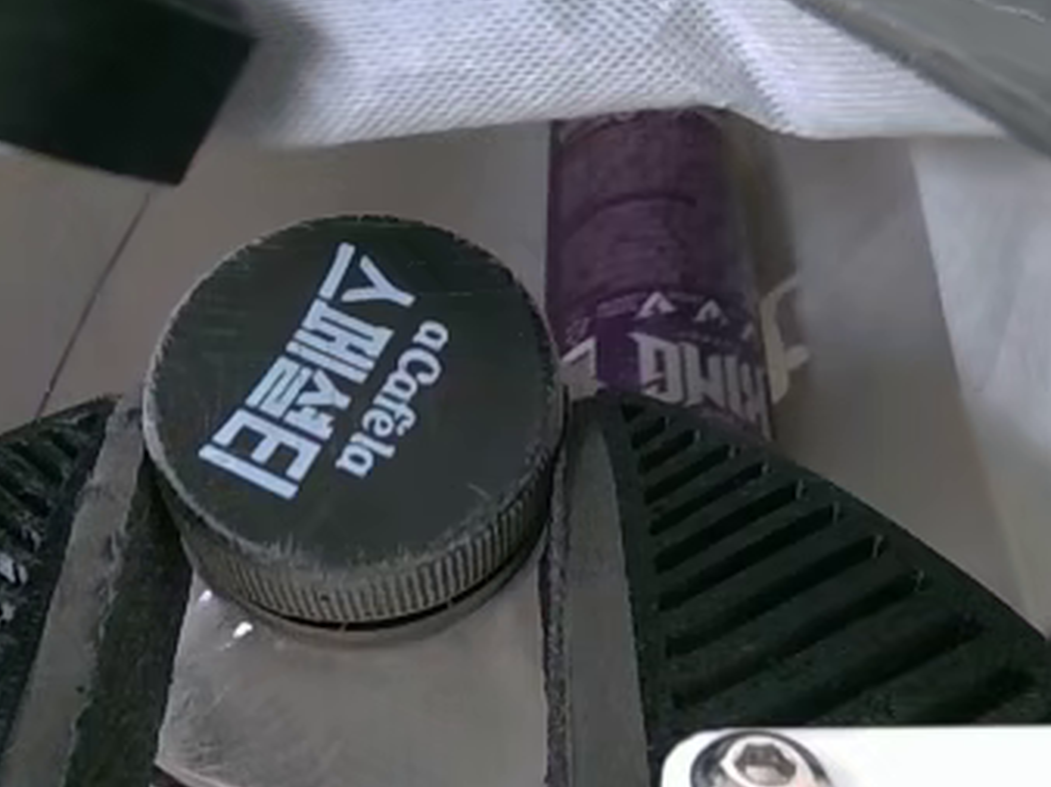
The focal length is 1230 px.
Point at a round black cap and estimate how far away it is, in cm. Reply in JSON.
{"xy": [356, 381], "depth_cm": 10.9}
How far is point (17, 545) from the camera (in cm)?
9.5
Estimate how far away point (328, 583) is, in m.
0.102
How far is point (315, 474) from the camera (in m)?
0.105
